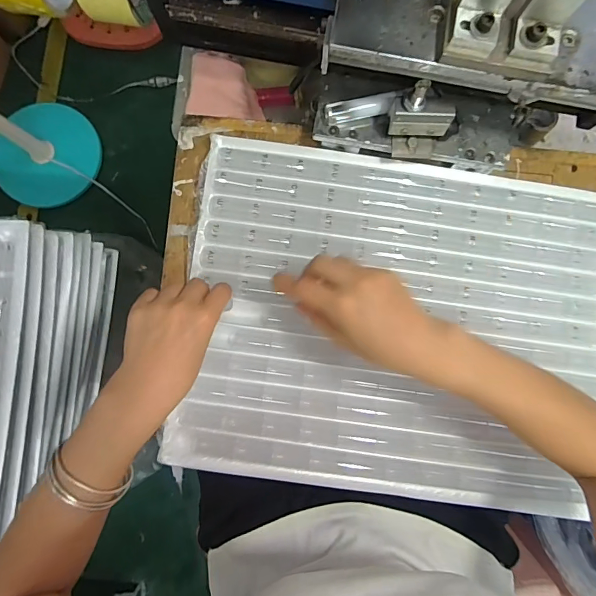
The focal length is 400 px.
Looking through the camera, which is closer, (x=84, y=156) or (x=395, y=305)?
(x=395, y=305)

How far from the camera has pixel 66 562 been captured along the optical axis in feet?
0.96

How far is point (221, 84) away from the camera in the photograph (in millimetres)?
483

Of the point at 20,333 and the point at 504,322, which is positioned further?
the point at 20,333

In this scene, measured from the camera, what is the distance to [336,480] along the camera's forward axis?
405mm

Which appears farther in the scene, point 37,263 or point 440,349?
point 37,263

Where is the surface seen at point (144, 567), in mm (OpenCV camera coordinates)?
(-375, 661, 1027)

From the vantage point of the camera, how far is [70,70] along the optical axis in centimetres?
108.7

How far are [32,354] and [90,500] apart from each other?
0.31 metres

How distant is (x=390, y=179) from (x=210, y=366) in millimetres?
267

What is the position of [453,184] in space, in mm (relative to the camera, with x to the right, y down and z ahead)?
(164, -120, 411)

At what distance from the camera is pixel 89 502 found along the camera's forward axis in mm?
303

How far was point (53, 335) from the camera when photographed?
1.890 ft

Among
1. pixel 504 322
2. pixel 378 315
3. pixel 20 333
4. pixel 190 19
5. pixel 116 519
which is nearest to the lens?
pixel 378 315

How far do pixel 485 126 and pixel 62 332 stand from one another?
2.009 ft

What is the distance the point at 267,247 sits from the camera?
41.1 centimetres

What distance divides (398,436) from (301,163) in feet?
0.97

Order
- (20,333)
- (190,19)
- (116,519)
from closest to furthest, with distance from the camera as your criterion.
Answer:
(190,19)
(20,333)
(116,519)

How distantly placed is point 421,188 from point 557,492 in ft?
1.08

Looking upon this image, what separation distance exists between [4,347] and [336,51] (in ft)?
1.65

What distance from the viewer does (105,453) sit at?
297 millimetres

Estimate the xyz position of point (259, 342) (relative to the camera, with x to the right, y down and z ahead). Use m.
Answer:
(-0.038, 0.044, 0.413)

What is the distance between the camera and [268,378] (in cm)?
40.9
